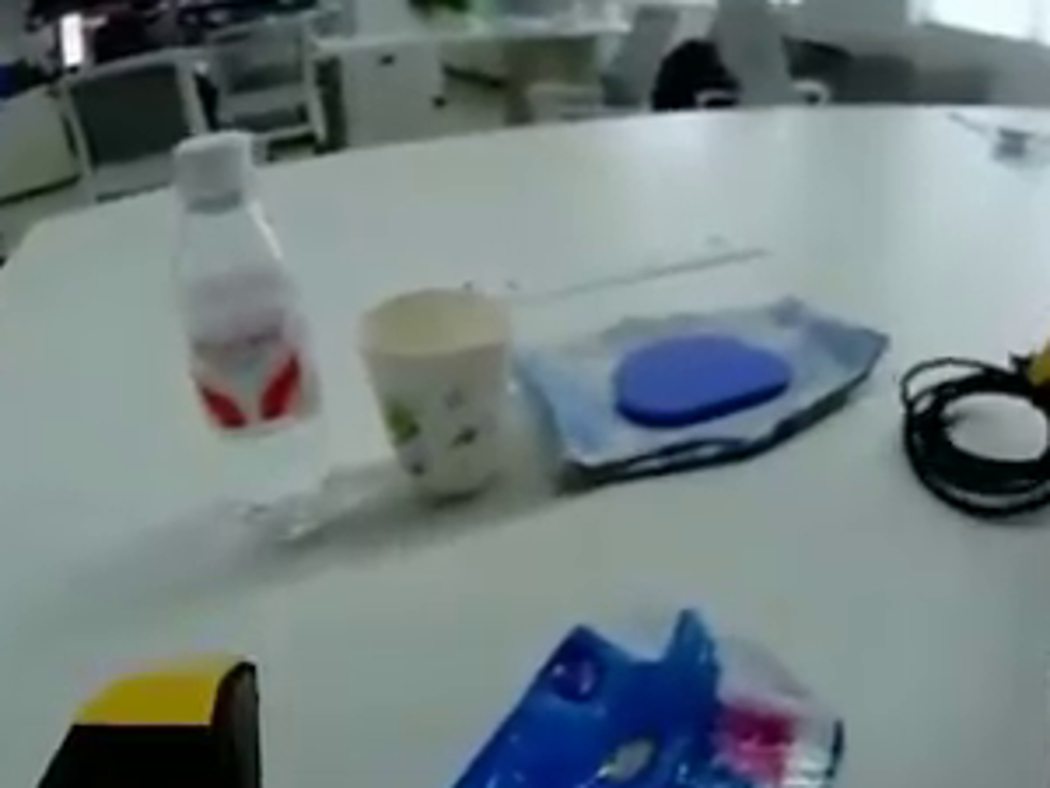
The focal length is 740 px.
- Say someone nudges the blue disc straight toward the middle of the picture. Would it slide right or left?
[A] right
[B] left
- B
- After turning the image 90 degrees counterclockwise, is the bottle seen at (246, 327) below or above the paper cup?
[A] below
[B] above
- A
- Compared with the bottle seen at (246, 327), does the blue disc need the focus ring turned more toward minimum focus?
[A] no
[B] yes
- A
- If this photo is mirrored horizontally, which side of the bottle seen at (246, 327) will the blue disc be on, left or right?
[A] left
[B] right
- A
